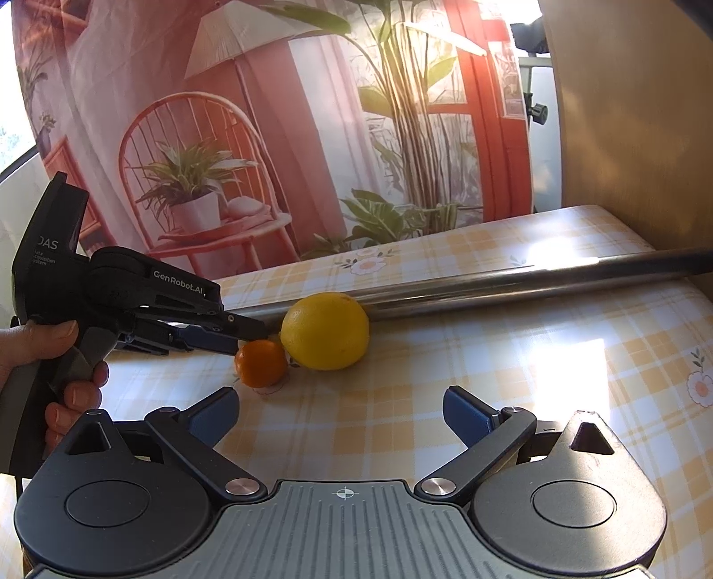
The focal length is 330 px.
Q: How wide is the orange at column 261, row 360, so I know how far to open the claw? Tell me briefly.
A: 0.040 meters wide.
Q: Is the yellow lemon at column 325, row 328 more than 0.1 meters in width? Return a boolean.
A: false
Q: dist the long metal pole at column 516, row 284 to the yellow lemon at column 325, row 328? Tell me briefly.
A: Around 0.148 meters, point to point.
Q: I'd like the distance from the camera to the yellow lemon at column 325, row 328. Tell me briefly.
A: Somewhere near 0.215 meters.
